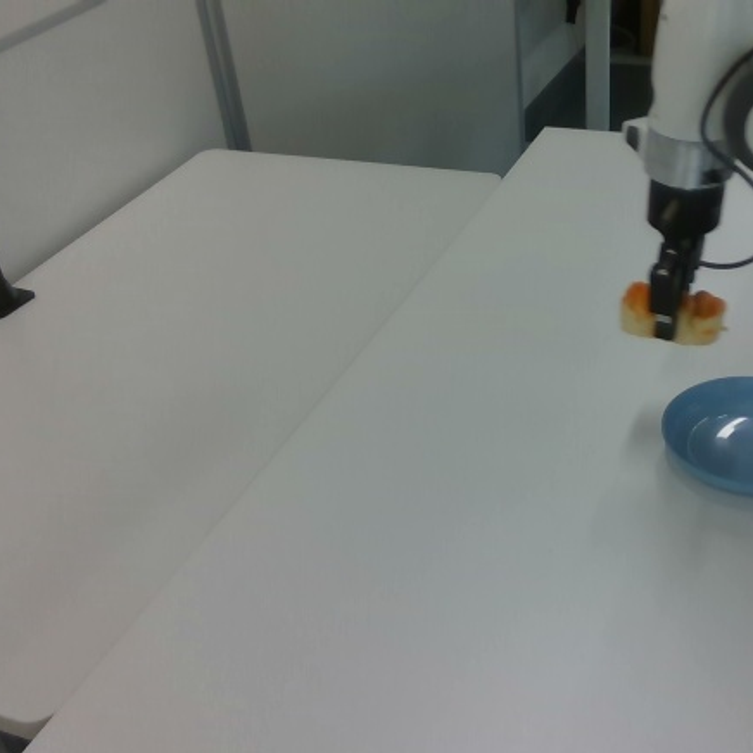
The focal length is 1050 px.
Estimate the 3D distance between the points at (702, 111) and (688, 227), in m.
0.119
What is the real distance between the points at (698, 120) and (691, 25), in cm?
8.5
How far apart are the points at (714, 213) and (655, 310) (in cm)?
11.2
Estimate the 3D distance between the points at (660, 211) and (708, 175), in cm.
6.3
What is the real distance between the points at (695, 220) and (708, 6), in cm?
20.3
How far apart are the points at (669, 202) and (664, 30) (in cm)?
16.2
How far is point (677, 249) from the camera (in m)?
1.042
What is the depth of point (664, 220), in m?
1.031
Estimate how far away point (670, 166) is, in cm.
98.8
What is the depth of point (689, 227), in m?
1.027
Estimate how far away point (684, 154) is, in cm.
97.4
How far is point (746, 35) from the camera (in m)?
0.915
